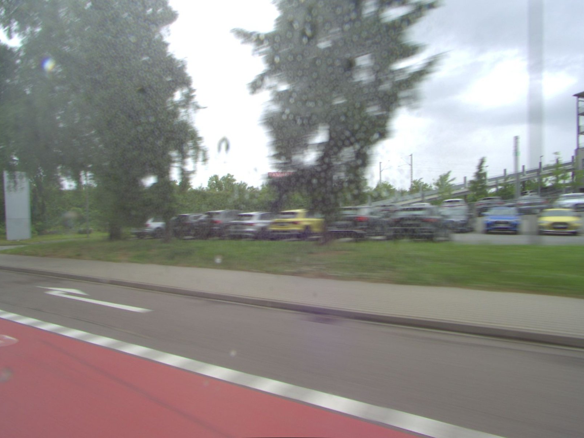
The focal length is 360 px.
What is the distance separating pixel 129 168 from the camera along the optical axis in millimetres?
14413

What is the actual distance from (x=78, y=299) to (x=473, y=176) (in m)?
38.7

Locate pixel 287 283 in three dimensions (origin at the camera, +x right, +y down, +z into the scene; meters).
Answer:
(-0.11, 1.47, 8.46)

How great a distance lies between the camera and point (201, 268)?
36.1 ft

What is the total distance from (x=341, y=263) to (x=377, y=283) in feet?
4.89

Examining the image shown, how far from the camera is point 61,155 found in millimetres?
17762

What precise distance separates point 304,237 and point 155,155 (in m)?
6.98

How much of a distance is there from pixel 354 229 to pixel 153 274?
759cm

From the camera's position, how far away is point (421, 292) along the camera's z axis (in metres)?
7.15

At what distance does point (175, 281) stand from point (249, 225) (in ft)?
25.5

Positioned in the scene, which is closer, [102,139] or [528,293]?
[528,293]

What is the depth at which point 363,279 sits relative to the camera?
847 cm

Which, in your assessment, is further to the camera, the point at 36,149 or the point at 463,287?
the point at 36,149

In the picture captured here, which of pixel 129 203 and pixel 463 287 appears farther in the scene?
pixel 129 203

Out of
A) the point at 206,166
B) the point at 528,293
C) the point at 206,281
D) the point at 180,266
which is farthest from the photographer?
the point at 206,166

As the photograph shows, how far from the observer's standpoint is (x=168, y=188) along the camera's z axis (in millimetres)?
14083

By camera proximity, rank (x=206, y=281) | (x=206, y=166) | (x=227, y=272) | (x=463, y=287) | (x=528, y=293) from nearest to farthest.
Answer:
(x=528, y=293) → (x=463, y=287) → (x=206, y=281) → (x=227, y=272) → (x=206, y=166)

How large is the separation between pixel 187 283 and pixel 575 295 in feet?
26.5

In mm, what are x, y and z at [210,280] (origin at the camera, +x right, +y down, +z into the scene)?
(-2090, 1515, 9164)

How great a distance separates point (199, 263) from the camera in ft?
38.3

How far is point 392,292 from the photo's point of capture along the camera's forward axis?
7.29m

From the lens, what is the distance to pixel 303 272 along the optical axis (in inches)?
372

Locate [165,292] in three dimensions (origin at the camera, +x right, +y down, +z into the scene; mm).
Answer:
(-3019, 1692, 8459)
